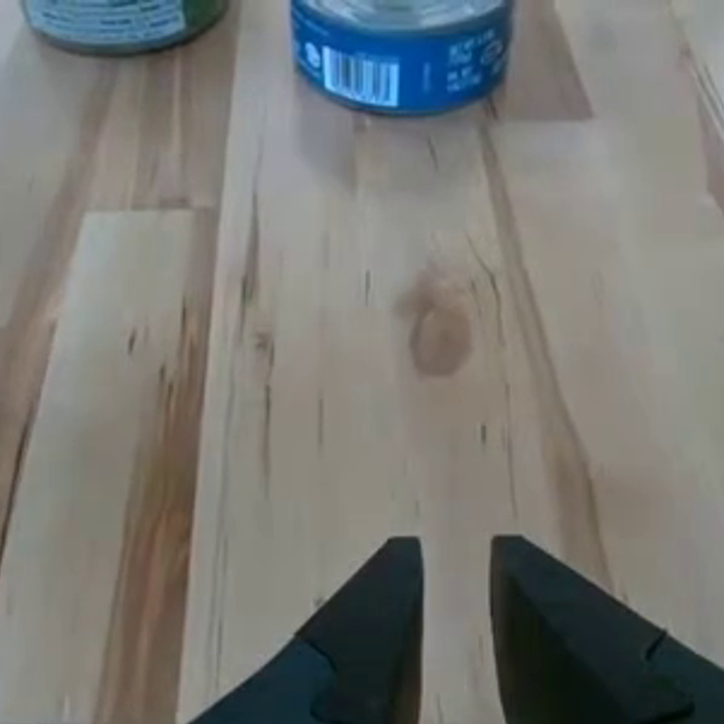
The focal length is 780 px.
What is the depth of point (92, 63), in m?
0.30
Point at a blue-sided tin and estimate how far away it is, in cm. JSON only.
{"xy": [400, 56], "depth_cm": 26.3}
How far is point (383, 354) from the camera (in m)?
0.22
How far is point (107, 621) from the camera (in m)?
0.17
